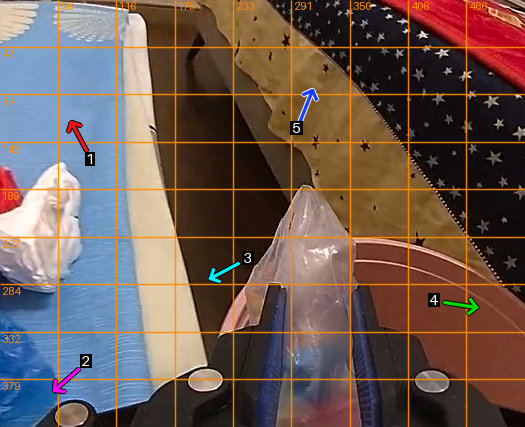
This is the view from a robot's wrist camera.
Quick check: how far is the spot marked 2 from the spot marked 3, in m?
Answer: 0.587 m
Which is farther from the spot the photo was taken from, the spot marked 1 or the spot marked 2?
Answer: the spot marked 1
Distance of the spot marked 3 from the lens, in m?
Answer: 0.738 m
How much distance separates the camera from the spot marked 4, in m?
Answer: 0.305 m
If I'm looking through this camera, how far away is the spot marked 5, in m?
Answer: 0.555 m
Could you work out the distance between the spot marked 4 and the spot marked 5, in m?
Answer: 0.357 m
